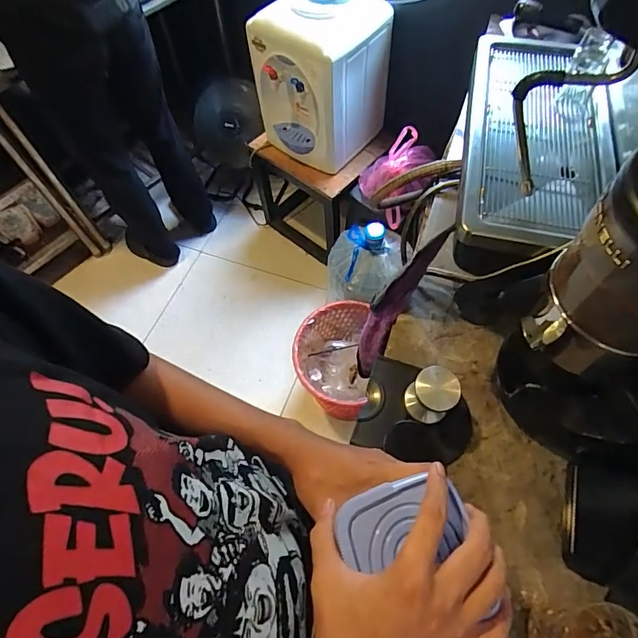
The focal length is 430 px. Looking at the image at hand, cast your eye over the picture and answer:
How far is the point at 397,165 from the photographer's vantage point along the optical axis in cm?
129.3

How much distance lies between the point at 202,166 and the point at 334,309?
110.7 centimetres

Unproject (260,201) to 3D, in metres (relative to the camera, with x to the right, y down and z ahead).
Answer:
(-0.262, -0.537, 1.919)

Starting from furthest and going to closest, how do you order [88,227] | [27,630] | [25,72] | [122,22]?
[88,227], [25,72], [122,22], [27,630]

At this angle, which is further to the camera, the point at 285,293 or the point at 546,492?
the point at 285,293

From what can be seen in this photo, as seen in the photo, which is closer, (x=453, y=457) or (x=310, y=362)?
(x=453, y=457)

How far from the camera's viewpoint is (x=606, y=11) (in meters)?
0.273

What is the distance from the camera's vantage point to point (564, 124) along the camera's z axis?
1.855 feet

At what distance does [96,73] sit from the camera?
3.605ft

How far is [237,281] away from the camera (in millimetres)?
1800

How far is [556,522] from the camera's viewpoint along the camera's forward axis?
1.707 ft

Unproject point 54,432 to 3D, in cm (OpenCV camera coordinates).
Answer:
(-11.8, 5.0, 19.9)

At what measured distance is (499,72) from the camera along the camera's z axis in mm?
637

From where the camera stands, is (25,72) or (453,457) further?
(25,72)

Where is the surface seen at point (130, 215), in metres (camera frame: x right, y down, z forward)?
(-0.734, -0.411, 1.670)

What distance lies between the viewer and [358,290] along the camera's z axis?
1.324 metres

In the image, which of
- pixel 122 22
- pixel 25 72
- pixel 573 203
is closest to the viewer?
pixel 573 203

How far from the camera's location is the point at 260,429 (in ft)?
1.446

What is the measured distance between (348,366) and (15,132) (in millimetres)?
1245

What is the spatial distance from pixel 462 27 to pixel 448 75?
0.464ft

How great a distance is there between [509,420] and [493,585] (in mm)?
296

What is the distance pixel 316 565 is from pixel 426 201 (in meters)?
0.624

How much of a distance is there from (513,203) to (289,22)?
3.222 ft
